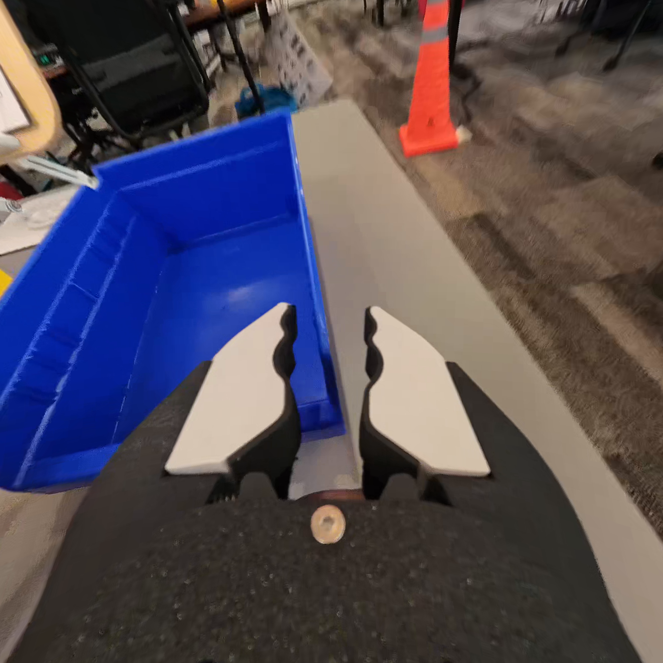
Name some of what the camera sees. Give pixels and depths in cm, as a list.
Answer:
- bin [215, 201]: 32.4 cm

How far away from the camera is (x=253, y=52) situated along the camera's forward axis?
3.481 m

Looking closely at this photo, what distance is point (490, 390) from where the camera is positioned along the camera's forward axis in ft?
0.635

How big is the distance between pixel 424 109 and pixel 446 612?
6.363 feet

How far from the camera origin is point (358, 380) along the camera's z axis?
0.216 metres

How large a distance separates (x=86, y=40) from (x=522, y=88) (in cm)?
234.7

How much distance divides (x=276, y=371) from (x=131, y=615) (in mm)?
57

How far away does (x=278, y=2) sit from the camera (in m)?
1.573

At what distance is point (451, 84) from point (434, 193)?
1294mm

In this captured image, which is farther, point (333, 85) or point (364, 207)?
point (333, 85)

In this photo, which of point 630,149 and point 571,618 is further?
point 630,149

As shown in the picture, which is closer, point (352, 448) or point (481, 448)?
point (481, 448)

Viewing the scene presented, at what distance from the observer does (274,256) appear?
0.314 m

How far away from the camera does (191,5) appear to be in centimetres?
141.4

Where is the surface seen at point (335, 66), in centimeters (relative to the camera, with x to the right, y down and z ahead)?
(3.8, -256.5, 269.2)

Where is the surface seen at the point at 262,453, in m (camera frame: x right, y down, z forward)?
(-0.016, 0.029, 0.066)

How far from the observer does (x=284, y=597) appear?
4.1cm

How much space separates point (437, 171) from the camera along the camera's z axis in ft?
4.867
